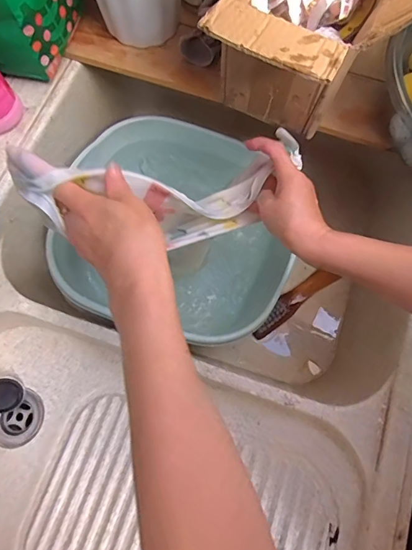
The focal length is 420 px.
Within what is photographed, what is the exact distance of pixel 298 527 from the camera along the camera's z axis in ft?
1.481

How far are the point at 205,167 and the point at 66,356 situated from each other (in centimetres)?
34.8

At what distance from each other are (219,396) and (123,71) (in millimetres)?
418

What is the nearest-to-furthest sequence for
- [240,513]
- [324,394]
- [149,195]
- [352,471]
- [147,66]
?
[240,513], [149,195], [352,471], [147,66], [324,394]

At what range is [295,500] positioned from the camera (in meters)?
0.450

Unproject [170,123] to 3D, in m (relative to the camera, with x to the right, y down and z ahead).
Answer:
(-0.052, -0.225, 0.604)

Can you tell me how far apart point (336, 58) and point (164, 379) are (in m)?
0.283

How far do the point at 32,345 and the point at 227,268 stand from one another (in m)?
0.296

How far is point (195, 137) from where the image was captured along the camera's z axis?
24.40 inches

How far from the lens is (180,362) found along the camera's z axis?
27.8cm

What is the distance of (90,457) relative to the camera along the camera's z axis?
51.9cm

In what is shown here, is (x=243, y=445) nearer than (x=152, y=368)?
No

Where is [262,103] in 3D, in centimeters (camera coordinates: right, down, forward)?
(6.5, -19.9, 46.6)

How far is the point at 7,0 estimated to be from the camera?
0.409m

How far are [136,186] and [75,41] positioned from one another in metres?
0.288

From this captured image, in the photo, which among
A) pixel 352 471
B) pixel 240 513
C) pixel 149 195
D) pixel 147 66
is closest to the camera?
pixel 240 513

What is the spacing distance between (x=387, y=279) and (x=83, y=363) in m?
0.385

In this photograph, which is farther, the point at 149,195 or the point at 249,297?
the point at 249,297

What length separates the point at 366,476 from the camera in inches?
17.17

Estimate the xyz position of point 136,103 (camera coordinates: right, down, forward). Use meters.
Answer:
(-0.124, -0.311, 0.736)

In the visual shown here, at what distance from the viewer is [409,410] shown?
441mm

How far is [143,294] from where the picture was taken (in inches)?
11.42

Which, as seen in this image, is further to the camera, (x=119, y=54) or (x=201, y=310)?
(x=201, y=310)
